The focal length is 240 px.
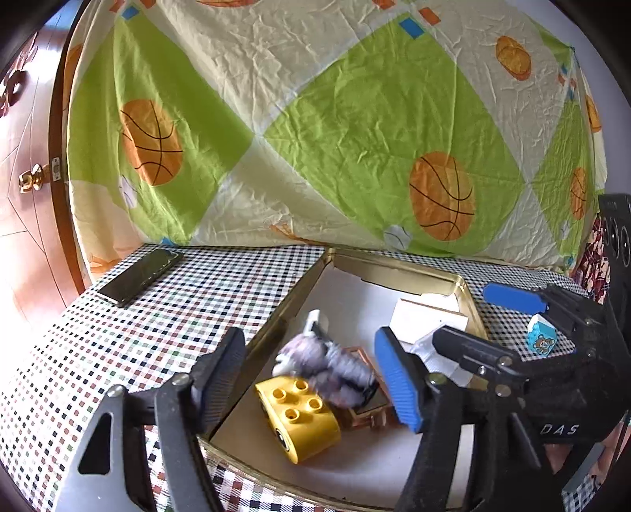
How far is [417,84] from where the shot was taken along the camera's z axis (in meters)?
0.268

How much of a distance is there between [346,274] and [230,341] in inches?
10.11

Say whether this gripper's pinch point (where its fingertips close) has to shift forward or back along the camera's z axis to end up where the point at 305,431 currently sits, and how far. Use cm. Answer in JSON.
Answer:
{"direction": "back", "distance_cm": 1.8}

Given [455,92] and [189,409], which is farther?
[455,92]

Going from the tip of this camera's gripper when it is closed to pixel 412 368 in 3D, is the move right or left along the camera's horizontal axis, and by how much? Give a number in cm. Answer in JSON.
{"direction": "right", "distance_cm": 3.9}

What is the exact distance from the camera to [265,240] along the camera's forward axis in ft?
1.381

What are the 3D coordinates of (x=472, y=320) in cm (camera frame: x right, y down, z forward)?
(17.6, 5.5, 21.2)

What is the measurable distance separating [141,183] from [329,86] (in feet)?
1.133

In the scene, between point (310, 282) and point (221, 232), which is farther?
point (221, 232)

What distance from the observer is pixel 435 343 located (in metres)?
0.120

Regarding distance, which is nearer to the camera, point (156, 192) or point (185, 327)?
point (185, 327)

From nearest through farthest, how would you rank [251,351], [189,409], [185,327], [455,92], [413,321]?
1. [189,409]
2. [251,351]
3. [413,321]
4. [185,327]
5. [455,92]

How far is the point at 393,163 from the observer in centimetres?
33.6

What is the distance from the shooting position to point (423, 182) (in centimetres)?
34.9

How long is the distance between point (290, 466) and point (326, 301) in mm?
190

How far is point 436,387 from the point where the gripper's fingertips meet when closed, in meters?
0.078

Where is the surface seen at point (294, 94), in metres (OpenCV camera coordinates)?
(-0.020, -0.253, 0.282)

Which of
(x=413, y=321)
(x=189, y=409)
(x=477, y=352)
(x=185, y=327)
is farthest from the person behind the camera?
(x=185, y=327)

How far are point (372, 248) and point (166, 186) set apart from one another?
0.390 metres

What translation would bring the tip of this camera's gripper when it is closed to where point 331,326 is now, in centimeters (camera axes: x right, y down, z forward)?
(2.4, 2.5, 11.6)

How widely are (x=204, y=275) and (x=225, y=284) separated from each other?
0.045m

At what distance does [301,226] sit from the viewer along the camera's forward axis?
41.5 cm

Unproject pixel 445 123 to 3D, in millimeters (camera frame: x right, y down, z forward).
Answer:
(225, -242, 297)

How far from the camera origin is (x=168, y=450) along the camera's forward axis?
0.042 m

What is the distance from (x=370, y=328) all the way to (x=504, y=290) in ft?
0.480

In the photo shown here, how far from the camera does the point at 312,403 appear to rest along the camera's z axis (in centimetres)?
12.8

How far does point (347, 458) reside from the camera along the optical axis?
126 mm
